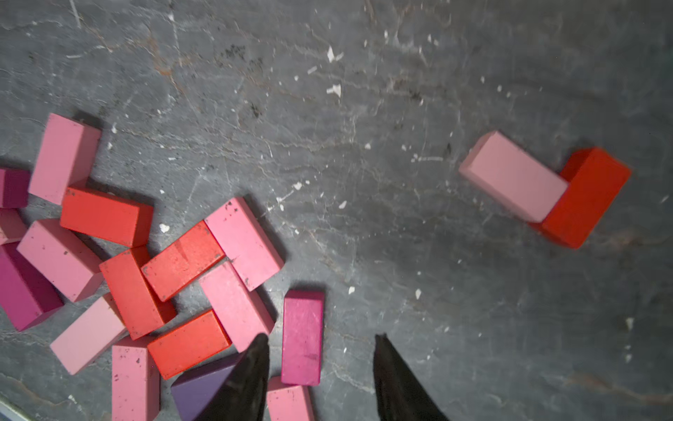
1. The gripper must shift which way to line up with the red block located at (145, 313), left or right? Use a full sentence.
In this image, the red block located at (145, 313) sits on the gripper's left.
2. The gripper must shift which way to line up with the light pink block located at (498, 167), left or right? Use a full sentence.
In this image, the light pink block located at (498, 167) sits on the gripper's right.
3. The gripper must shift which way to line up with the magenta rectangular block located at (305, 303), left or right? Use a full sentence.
In this image, the magenta rectangular block located at (305, 303) sits on the gripper's left.
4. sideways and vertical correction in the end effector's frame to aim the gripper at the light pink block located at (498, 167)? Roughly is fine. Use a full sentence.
The sideways and vertical offset from the gripper's axis to the light pink block located at (498, 167) is 0.12 m right and 0.04 m up.
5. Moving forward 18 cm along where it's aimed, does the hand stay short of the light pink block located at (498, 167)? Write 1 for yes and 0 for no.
0
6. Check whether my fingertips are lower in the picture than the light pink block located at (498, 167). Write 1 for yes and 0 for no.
1.
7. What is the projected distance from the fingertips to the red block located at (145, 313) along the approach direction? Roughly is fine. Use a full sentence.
For the fingertips to be even with the red block located at (145, 313), the arm must advance 0.06 m.
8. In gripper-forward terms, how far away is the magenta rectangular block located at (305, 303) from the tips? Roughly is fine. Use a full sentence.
Ignoring sideways offset, the magenta rectangular block located at (305, 303) is ahead of the fingertips along the gripper's axis by 0.06 m.
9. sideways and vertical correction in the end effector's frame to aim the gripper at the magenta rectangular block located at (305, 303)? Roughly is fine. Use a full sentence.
To line the gripper up with the magenta rectangular block located at (305, 303) in its own frame, it should move 0.01 m left and 0.04 m down.
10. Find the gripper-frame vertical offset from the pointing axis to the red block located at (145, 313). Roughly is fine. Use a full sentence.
The TCP, moving up or down in gripper coordinates to center on the red block located at (145, 313), needs to go 0.06 m down.
